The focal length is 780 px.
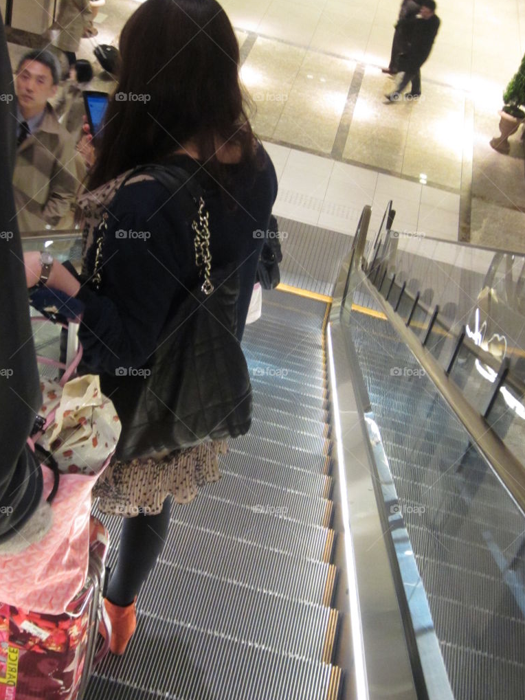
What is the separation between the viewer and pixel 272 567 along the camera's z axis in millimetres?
2741

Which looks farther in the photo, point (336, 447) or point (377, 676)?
point (336, 447)

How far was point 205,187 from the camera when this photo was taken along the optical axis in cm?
161

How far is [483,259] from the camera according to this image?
220 inches

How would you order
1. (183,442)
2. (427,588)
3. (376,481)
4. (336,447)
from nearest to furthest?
(183,442), (427,588), (376,481), (336,447)

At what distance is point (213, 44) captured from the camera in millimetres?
1549

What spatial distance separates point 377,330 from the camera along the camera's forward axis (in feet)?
16.8

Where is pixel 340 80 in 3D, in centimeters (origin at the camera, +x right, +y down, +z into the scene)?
(122, -424, 1217)

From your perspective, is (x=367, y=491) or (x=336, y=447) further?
(x=336, y=447)

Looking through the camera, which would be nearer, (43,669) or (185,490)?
(43,669)

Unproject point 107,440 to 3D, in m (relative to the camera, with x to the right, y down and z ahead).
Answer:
(-0.29, 0.17, 1.47)

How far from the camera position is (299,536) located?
3011 millimetres

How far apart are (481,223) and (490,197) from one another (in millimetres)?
675

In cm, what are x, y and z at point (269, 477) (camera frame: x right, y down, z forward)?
(3, 57, 351)

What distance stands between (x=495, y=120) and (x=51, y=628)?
1231 centimetres

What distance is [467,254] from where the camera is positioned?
236 inches

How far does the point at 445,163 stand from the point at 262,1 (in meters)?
4.98

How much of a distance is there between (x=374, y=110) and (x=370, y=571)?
10.4m

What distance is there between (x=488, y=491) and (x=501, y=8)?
16577 mm

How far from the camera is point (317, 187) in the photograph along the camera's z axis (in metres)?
10.1

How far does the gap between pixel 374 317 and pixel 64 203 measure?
7.35 ft

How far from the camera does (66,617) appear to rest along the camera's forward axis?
1.48m

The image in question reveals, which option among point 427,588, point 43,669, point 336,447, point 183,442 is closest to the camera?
point 43,669
